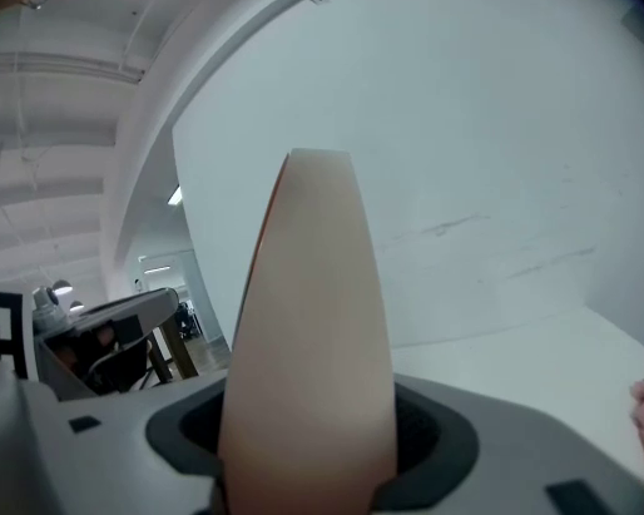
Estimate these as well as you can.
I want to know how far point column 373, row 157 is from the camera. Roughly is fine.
46 centimetres
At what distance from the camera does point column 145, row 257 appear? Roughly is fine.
355 centimetres
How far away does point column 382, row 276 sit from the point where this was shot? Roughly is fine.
49 centimetres
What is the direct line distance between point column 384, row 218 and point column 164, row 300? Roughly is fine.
47 centimetres
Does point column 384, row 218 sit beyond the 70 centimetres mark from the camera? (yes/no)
no
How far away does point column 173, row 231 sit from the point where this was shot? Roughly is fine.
395 centimetres
